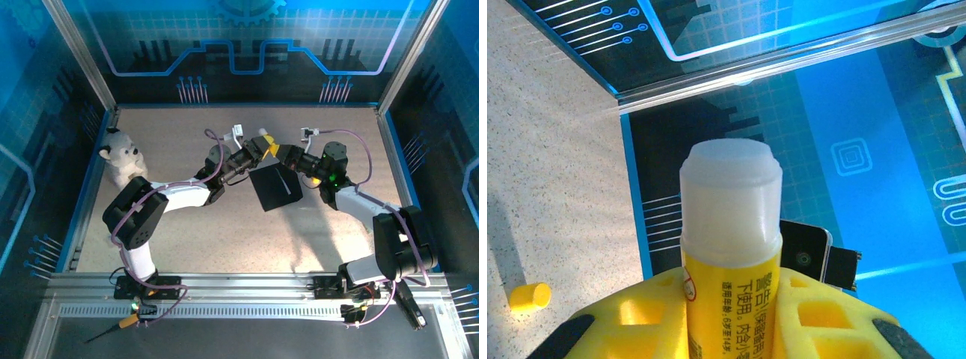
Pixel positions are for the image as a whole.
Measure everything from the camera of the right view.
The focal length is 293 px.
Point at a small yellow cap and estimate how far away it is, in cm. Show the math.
Pixel: (528, 297)
Opposite edges: (528, 285), (531, 311)
Span in the image = √((531 − 528)² + (311 − 285)²) = 26 px
Physical span ≈ 2.5 cm
Depth = focal length × physical span / span in the image = 293 × 2.5 / 26 = 28.2 cm
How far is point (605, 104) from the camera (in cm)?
58.8
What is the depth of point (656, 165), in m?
0.695
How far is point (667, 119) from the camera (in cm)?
71.2
